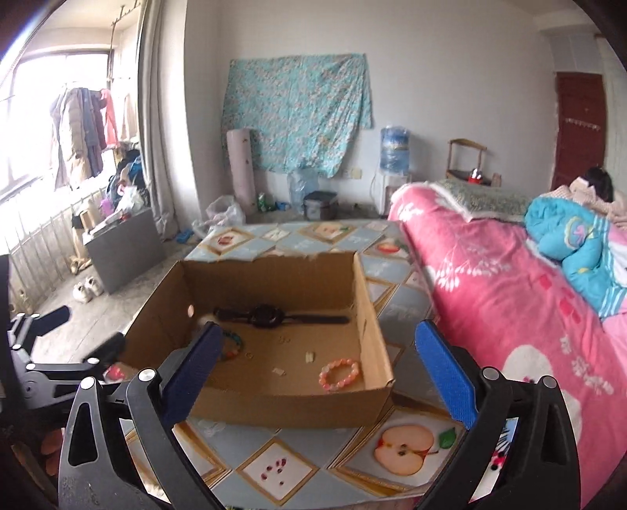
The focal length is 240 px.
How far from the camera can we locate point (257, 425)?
239mm

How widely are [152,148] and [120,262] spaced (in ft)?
3.106

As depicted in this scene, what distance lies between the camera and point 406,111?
5.893 feet

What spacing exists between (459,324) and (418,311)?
87 millimetres

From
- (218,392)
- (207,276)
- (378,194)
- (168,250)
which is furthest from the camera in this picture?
(378,194)

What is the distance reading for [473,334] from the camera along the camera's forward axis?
1.103 ft

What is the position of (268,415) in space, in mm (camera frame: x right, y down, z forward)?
(-55, 169, 216)

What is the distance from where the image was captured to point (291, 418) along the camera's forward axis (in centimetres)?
21.8

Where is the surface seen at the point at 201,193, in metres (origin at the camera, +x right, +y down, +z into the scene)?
(-0.989, -0.540, 1.793)

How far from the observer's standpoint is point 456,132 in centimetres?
182.1

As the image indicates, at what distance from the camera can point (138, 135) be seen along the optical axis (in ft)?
4.366

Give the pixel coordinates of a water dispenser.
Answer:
[394,157]

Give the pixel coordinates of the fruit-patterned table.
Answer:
(282, 467)

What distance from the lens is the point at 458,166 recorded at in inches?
78.05

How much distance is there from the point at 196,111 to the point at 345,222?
1725 millimetres

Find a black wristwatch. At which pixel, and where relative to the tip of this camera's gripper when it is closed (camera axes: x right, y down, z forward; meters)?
(267, 316), offset (-0.091, 0.062, 0.267)

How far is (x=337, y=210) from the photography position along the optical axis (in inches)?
84.88

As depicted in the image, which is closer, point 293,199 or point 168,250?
point 168,250

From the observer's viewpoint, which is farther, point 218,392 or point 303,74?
point 303,74

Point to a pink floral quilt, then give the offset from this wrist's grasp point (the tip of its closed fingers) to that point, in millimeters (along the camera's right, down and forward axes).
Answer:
[490,294], offset (319, 32, 240)

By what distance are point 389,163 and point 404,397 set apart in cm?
196.3

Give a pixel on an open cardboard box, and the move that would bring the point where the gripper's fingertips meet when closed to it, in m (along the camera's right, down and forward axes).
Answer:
(274,283), offset (-0.076, 0.004, 0.268)

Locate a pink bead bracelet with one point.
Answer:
(339, 375)
